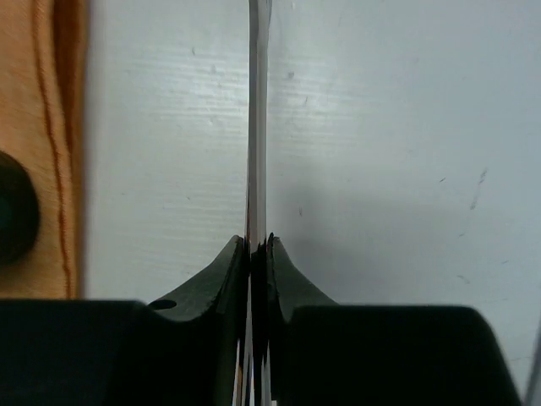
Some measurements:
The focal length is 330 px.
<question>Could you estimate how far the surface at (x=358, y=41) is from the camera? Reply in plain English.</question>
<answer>The camera depth at the surface at (x=358, y=41) is 19.7 cm.</answer>
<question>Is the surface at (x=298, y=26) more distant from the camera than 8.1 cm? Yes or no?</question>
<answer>yes</answer>
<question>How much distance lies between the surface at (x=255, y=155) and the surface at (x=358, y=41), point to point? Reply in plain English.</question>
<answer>The estimated distance from the surface at (x=358, y=41) to the surface at (x=255, y=155) is 9.2 cm.</answer>
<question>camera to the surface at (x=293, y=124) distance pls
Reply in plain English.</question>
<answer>From the lens, the surface at (x=293, y=124) is about 20.7 cm away.</answer>
